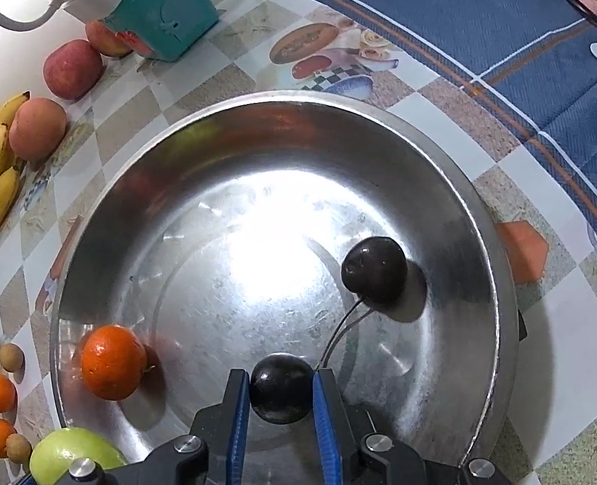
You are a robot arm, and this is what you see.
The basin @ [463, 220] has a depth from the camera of 5 inches.
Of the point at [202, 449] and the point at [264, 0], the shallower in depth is the point at [202, 449].
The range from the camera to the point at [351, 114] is 6 inches.
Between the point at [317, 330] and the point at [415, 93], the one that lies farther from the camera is the point at [415, 93].
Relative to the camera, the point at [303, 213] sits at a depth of 7 inches.
